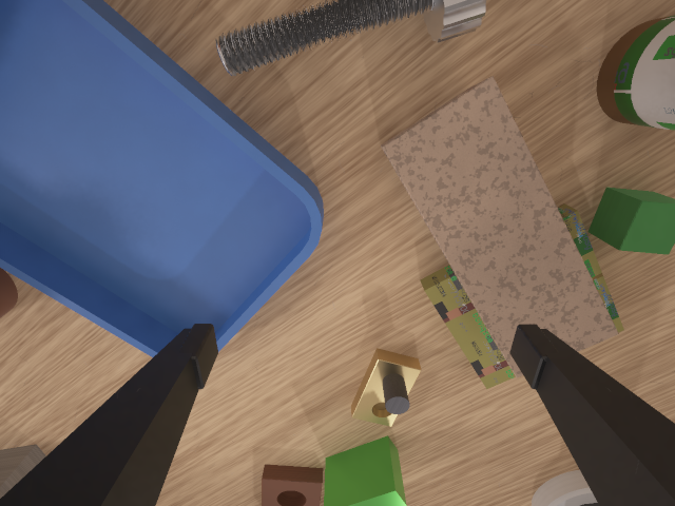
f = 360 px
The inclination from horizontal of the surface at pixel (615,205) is 90 degrees.
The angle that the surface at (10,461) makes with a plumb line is 0 degrees.
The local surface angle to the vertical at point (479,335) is 90 degrees.
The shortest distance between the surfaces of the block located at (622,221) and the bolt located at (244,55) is 136 millimetres.
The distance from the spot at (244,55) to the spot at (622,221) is 236 millimetres.
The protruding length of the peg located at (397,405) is 24 millimetres.
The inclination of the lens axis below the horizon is 65 degrees.
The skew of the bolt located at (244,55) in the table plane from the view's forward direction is 73 degrees.
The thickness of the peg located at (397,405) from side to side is 18 millimetres.
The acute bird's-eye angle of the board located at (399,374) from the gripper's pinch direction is 73 degrees.
